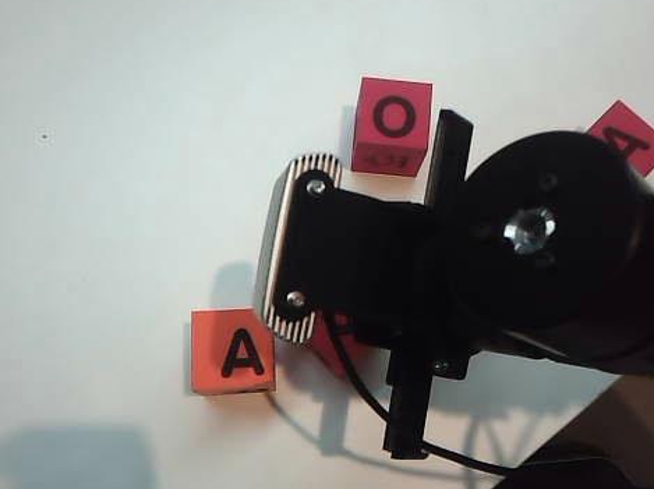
what is distance of point column 81, row 127 to the camera
In cm, please. Leave out the unit.
49.2
If I'm looking through this camera, how far away is point column 583, row 447 (cm)? Leave out the unit.
116.4
From this vantage point, how far off is point column 603, row 283 (cm)? Leave out the unit.
17.5
Judging from the image, how far is point column 119, row 435 from point column 452, row 198 (cm)? Leave out the unit.
28.1
Which object lies further away from the lens, point column 452, row 198 or point column 237, row 27?
point column 237, row 27
